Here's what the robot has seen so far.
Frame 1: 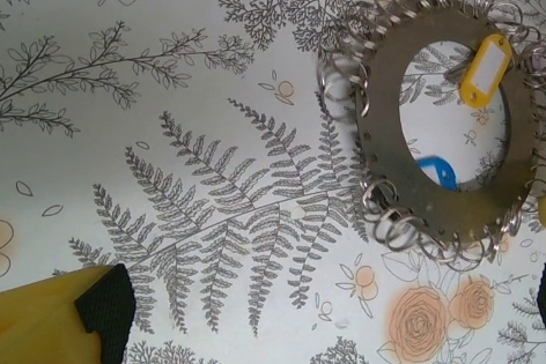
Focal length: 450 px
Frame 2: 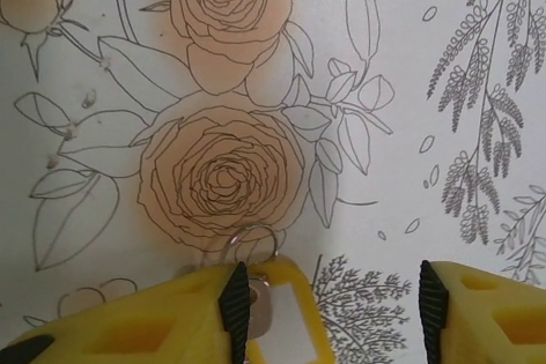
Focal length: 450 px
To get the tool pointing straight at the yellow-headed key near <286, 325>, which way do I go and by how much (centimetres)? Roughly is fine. left 1 cm, down 3 cm
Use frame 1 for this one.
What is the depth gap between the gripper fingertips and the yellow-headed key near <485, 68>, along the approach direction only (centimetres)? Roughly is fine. 19 cm
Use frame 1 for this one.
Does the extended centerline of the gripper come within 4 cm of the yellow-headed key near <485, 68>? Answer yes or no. no
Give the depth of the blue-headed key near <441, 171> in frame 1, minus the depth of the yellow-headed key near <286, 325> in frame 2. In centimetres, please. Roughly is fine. 13 cm
